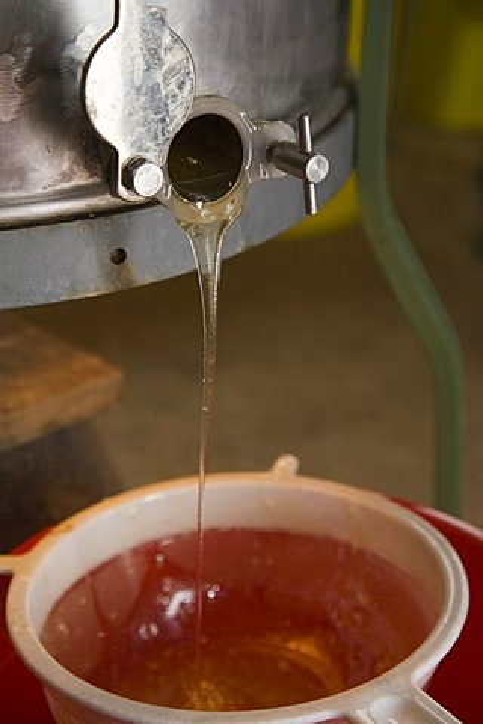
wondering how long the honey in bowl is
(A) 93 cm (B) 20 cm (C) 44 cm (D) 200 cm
B
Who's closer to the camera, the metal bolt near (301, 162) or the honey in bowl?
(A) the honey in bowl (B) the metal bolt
B
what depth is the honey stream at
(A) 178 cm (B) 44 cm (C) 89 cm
C
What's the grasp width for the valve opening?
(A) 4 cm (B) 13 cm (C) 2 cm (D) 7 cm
A
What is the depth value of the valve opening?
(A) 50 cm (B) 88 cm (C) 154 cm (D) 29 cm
B
